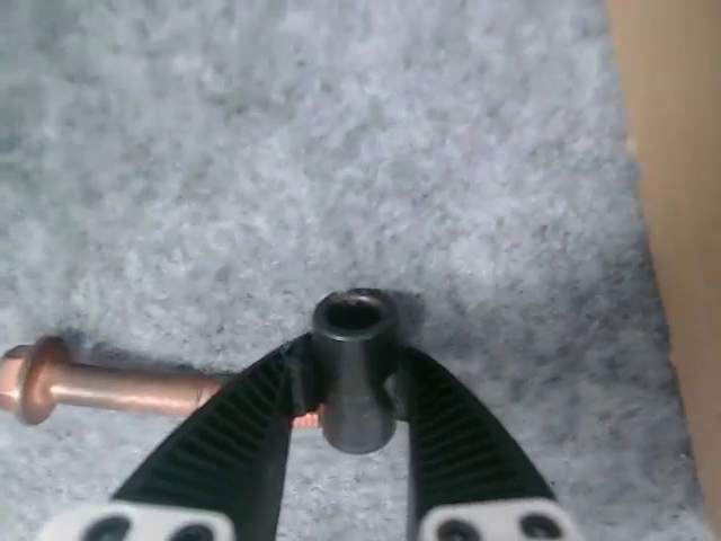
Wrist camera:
If you measured straight from the copper bolt near (107, 387) to point (453, 185) with a ruler, what would you get?
[A] 91 mm
[B] 136 mm
=> [A] 91 mm
Find the distance between the black sleeve near (357, 373) and the cardboard box near (682, 169).
[A] 45 mm
[B] 22 mm
[C] 31 mm
[D] 64 mm
=> [D] 64 mm
At what distance from the camera does the copper bolt near (107, 387) appear?
[A] 57 mm
[B] 119 mm
[C] 82 mm
=> [B] 119 mm
distance from point (327, 495) to point (596, 413)?
[A] 78 mm
[B] 142 mm
[C] 258 mm
[D] 43 mm
=> [A] 78 mm
